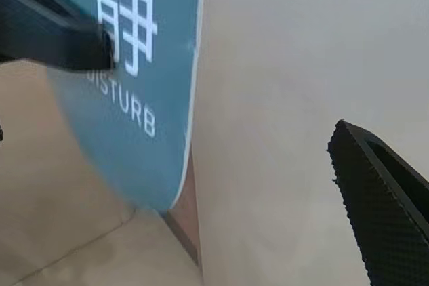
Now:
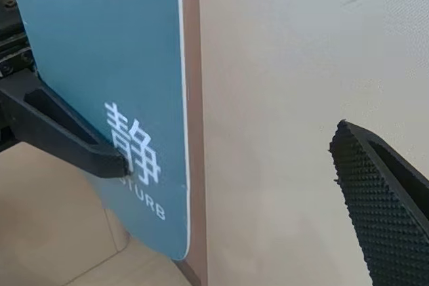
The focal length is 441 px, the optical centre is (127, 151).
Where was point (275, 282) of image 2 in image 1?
[253, 241]
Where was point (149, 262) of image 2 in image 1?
[151, 234]
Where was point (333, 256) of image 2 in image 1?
[293, 207]
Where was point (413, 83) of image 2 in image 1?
[330, 36]
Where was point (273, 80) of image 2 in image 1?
[233, 44]
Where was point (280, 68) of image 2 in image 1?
[237, 32]
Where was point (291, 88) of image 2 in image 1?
[247, 50]
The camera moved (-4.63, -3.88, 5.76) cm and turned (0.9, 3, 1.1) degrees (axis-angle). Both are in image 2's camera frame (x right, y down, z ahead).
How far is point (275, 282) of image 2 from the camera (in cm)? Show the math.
Same point in image 1: (253, 241)
Lens distortion: small
Corrected for the turn = (253, 241) rotated by (-0.9, -3, -1.1) degrees = (230, 245)
Disparity in x = 230 - 275 = -45 px
Pixels from centre = 230 - 127 = 103 px
Depth = (focal length * move right - pixels from centre * move ahead) / disparity = (441 * (-4.63) - 103 * 5.76) / (-45) = (-2041.83 - 593.28) / (-45) = -2635.11 / (-45) = 58.6 cm
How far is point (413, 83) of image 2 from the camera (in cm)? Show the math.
Same point in image 1: (330, 36)
Lens distortion: small
Corrected for the turn = (330, 36) rotated by (-0.9, -3, -1.1) degrees = (300, 42)
Disparity in x = 300 - 413 = -113 px
Pixels from centre = 300 - 127 = 173 px
Depth = (focal length * move right - pixels from centre * move ahead) / disparity = (441 * (-4.63) - 173 * 5.76) / (-113) = (-2041.83 - 996.48) / (-113) = -3038.31 / (-113) = 26.9 cm
